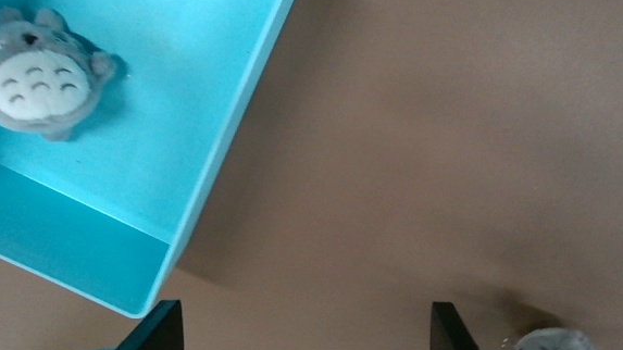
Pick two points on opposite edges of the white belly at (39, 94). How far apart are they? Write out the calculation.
Actual span ≈ 5.5 cm
Opposite edges: (39, 51), (39, 120)
Span in the image = 120 − 51 = 69 px
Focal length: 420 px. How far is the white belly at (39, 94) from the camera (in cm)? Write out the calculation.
Distance from the camera = focal length × actual span ÷ span in the image = 420 × 5.5 ÷ 69 = 33.5 cm
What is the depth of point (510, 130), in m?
0.39
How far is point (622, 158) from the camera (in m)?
0.39
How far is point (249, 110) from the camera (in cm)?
39.8
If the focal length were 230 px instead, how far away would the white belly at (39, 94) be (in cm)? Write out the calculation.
Distance from the camera = focal length × actual span ÷ span in the image = 230 × 5.5 ÷ 69 = 18.3 cm
